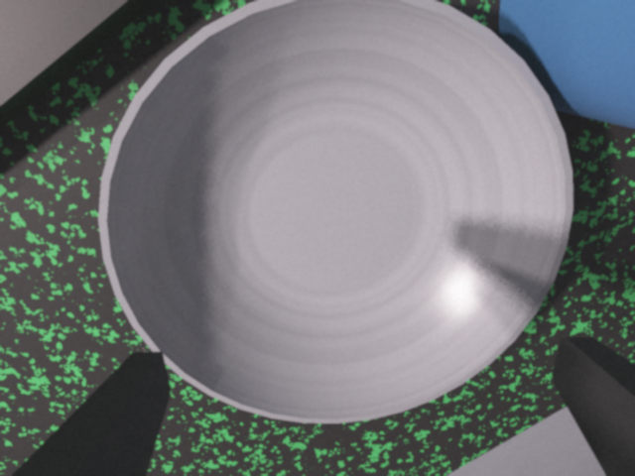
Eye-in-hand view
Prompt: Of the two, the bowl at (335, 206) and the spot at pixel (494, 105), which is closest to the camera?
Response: The spot at pixel (494, 105).

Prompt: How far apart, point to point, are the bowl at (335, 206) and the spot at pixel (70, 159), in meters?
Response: 0.122 meters.

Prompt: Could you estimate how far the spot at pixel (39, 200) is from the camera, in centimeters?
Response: 19.7 centimeters.

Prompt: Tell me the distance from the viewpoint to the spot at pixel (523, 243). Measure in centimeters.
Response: 18.9 centimeters.

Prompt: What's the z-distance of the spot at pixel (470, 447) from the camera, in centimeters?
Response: 28.5 centimeters.

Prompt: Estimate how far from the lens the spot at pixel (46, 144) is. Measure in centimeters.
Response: 18.7 centimeters.

